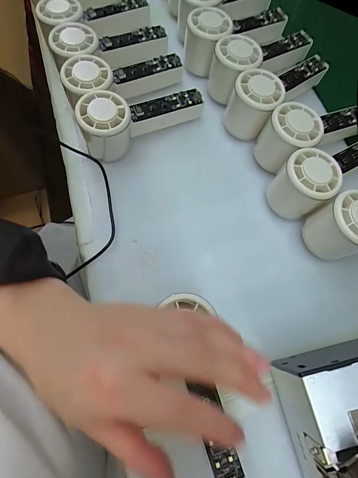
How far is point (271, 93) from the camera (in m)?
0.328
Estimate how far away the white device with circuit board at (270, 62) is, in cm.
37.9
